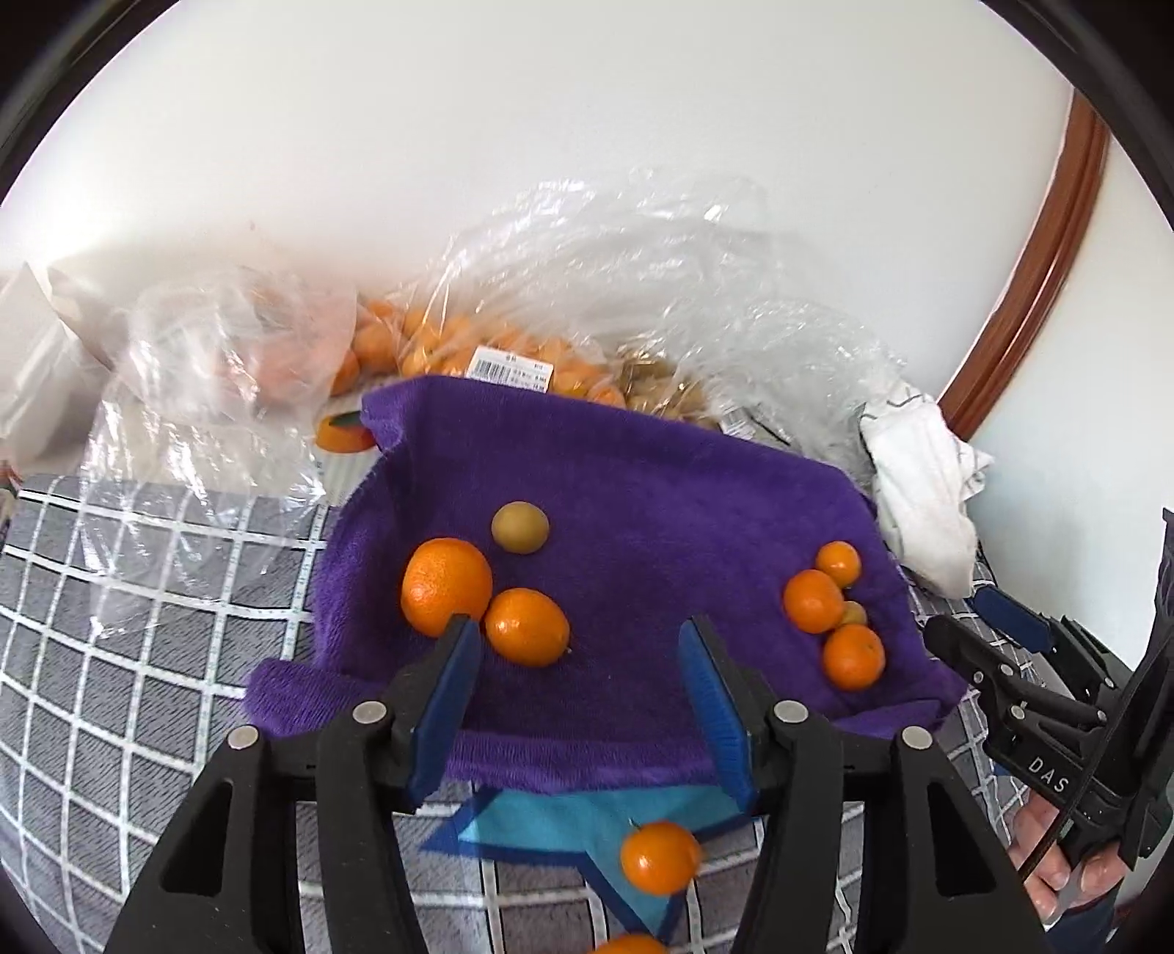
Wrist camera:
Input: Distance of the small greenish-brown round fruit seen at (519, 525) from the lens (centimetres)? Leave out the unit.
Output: 21.7
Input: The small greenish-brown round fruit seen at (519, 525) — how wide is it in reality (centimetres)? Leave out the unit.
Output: 2.8
